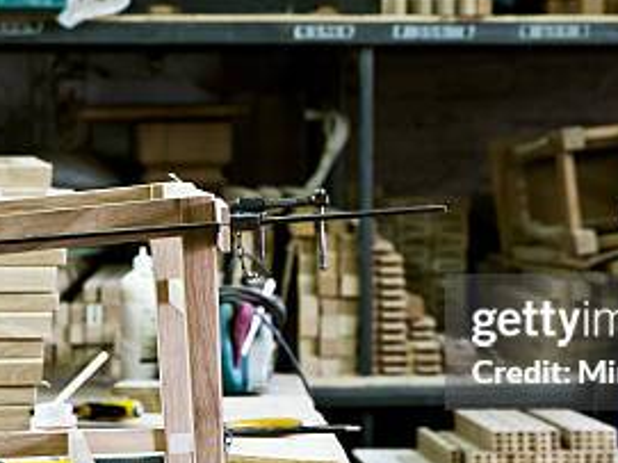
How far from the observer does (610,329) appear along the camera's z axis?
5.51m

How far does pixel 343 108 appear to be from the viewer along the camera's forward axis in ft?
19.8

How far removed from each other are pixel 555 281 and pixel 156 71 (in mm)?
1964

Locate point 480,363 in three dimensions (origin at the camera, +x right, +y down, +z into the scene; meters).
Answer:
(0.55, 0.43, 5.73)

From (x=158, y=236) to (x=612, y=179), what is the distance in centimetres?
366

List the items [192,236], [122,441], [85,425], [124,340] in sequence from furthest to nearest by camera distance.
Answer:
[124,340]
[85,425]
[122,441]
[192,236]

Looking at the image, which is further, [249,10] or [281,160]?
[281,160]

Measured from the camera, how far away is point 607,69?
23.3 ft

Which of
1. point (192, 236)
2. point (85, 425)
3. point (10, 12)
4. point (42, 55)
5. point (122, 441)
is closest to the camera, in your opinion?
point (192, 236)

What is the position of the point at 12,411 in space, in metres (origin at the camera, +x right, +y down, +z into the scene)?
(-0.55, 0.33, 3.29)

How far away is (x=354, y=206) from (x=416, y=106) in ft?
3.84

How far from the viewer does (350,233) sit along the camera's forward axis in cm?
576

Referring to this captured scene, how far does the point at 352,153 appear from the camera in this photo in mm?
6096

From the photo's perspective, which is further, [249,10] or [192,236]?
[249,10]

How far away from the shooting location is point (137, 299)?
15.0 feet

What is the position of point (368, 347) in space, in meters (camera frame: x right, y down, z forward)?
(0.19, 0.37, 5.71)

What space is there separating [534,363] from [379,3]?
1.25 metres

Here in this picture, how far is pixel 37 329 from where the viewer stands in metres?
3.33

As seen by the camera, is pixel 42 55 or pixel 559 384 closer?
pixel 559 384

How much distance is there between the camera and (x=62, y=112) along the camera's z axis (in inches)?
267

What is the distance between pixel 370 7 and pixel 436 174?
148 cm

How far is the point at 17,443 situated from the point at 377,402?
2.88 metres

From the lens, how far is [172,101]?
6.82m
